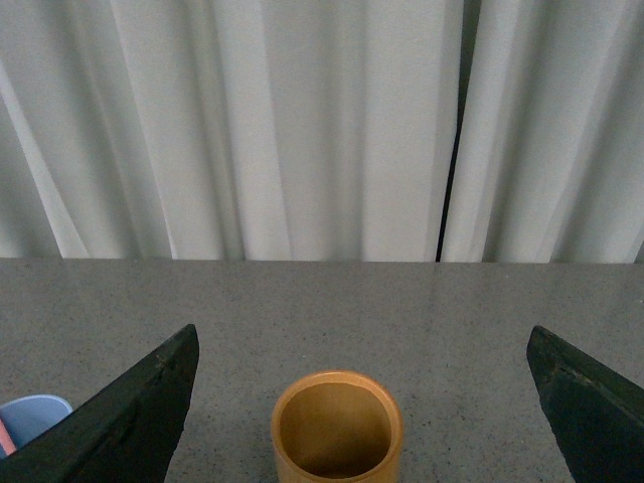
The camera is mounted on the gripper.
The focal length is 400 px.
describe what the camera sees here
An orange-brown cup sits on a dark grey table between two black gripper fingers, with part of a light blue cup holding something pink at the left edge and a pale grey curtain behind.
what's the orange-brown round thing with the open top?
a cup
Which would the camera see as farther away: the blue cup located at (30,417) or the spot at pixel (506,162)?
The spot at pixel (506,162)
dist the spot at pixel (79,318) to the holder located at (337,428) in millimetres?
425 mm
